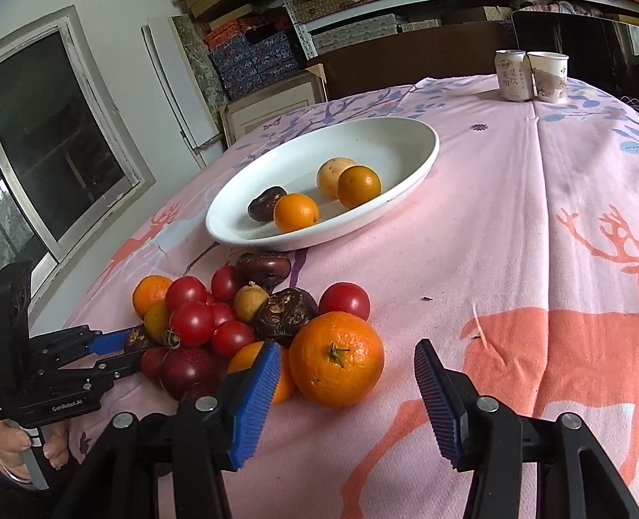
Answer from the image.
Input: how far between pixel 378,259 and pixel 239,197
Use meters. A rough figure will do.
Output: 0.22 meters
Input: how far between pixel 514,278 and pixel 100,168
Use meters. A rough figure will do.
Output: 1.62 meters
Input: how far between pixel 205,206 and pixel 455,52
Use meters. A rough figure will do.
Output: 1.14 meters
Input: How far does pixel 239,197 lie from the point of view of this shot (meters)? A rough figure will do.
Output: 0.36 meters
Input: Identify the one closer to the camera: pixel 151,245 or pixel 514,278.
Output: Pixel 514,278
